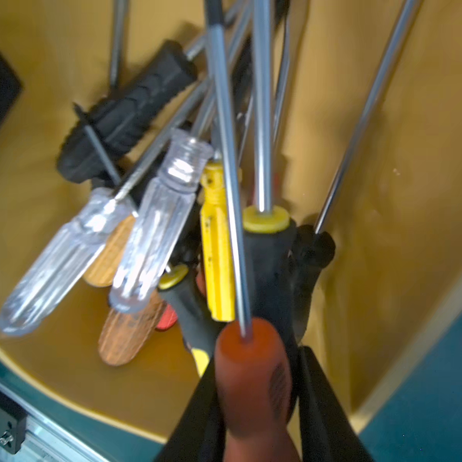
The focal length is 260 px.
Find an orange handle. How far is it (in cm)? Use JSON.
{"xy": [252, 366], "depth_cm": 6.2}
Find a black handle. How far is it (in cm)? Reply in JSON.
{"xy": [124, 112], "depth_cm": 9.8}
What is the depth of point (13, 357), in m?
0.12
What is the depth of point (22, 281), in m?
0.10
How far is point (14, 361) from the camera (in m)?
0.12
